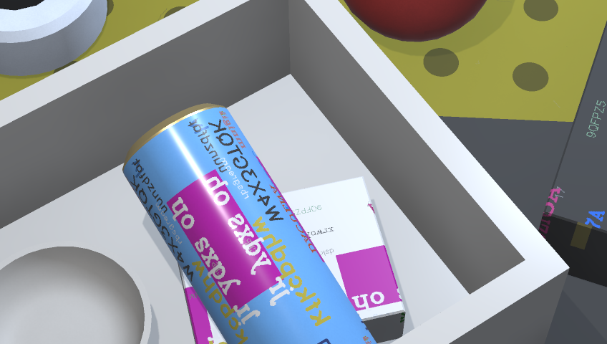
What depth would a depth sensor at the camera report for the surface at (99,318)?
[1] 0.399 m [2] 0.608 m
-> [2] 0.608 m
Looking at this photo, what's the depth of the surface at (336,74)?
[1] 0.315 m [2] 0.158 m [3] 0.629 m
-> [3] 0.629 m
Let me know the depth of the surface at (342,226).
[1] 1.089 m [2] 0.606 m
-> [2] 0.606 m
